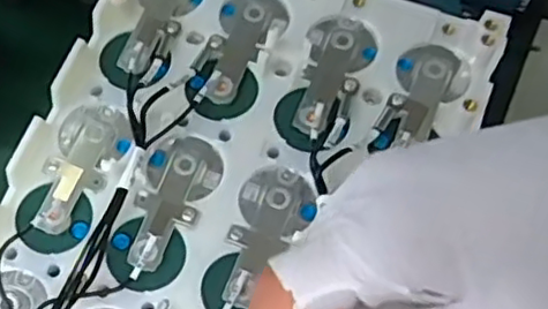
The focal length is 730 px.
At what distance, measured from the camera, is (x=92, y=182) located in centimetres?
30.1

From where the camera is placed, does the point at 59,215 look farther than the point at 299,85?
No

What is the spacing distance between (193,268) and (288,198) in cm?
4.9

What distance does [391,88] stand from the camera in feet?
1.101

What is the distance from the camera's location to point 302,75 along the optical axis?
335 mm

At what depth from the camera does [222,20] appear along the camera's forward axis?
34.5 centimetres

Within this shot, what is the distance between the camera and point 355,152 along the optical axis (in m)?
0.306

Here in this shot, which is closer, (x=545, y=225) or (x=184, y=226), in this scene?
(x=545, y=225)

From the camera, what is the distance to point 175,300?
28.4 centimetres

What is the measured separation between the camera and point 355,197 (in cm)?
21.8

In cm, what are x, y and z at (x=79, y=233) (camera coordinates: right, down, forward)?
(-8.1, 3.3, 29.5)

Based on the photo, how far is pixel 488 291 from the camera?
0.201 meters

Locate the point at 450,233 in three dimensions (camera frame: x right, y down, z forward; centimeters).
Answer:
(4.6, 2.1, 20.1)

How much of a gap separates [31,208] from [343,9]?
170 mm

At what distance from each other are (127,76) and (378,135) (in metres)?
0.113

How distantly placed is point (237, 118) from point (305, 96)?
0.032 metres

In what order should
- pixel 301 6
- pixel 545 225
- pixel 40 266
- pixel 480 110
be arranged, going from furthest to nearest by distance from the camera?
pixel 301 6 > pixel 480 110 > pixel 40 266 > pixel 545 225

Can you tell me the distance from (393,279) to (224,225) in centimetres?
11.0

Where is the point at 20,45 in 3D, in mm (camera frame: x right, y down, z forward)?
(-182, -79, 510)

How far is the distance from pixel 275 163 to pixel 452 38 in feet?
0.338

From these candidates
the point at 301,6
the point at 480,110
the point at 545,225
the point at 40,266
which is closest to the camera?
the point at 545,225

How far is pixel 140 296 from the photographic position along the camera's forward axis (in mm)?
282

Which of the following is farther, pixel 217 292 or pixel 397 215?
pixel 217 292
